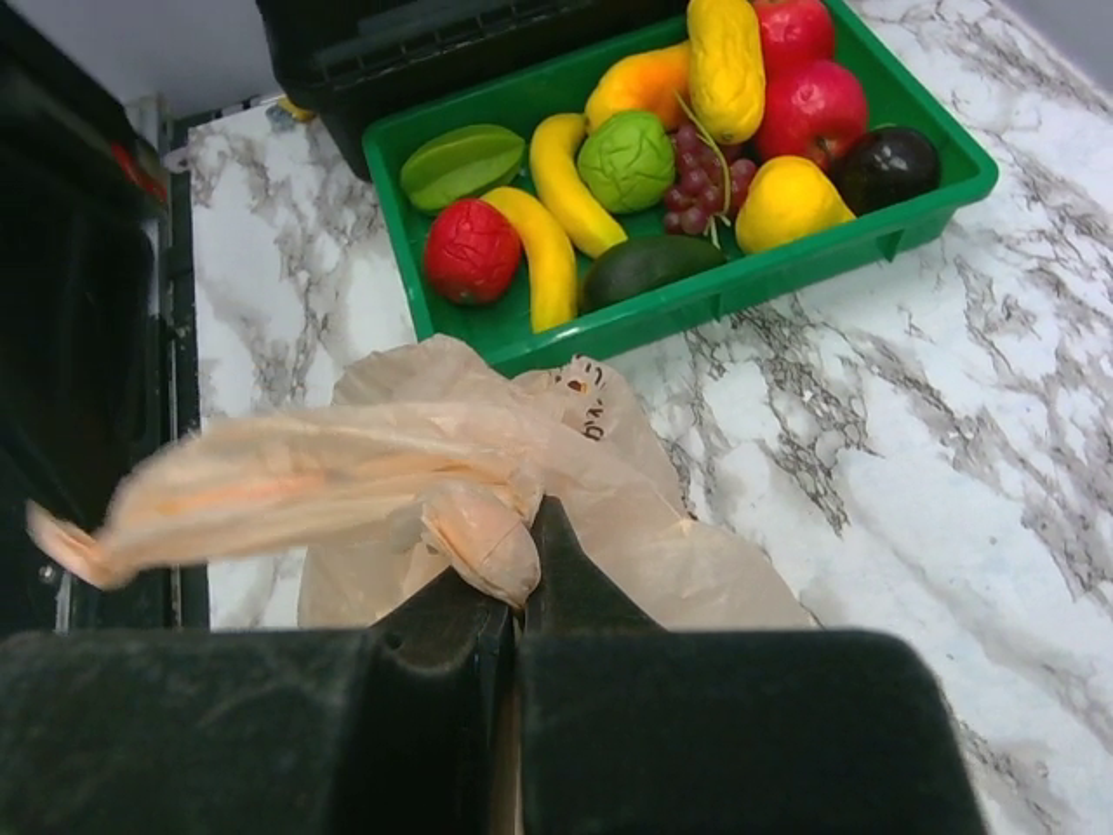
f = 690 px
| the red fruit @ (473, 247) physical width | 6 cm |
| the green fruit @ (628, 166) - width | 6 cm |
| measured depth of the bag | 14 cm |
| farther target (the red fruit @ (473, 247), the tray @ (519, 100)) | the tray |
